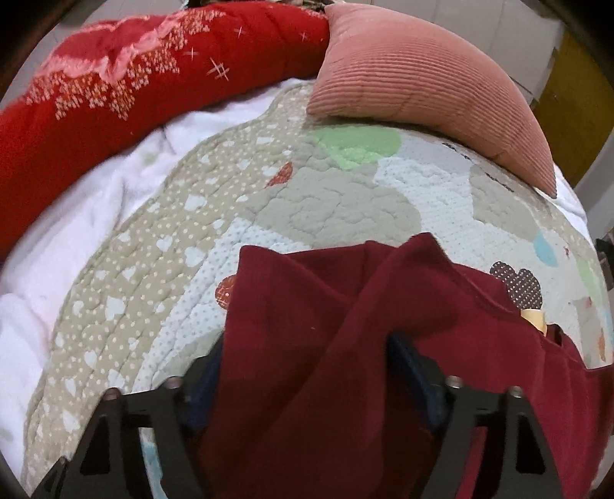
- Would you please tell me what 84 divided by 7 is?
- It is 12
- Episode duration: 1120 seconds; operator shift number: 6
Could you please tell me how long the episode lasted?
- The episode lasted 1120 seconds.
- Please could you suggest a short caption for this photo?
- Gripper over dark red cloth on a bed
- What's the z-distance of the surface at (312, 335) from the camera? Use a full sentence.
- From the lens, the surface at (312, 335) is about 9.8 cm away.
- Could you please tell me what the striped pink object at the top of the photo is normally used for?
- Resting the head or cushioning
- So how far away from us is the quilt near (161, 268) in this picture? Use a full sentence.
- The camera is separated from the quilt near (161, 268) by 13.2 cm.
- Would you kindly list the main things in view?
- A dark red cloth, a patterned quilt, a pink striped cushion, a red patterned cushion or fabric, white bedding and black gripper fingers are in view.
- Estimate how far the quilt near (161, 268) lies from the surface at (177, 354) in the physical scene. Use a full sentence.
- The straight-line distance between the surface at (177, 354) and the quilt near (161, 268) is 5.6 cm.
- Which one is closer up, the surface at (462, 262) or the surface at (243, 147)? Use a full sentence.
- When the surface at (462, 262) and the surface at (243, 147) are compared by distance to the camera, the closer is the surface at (462, 262).
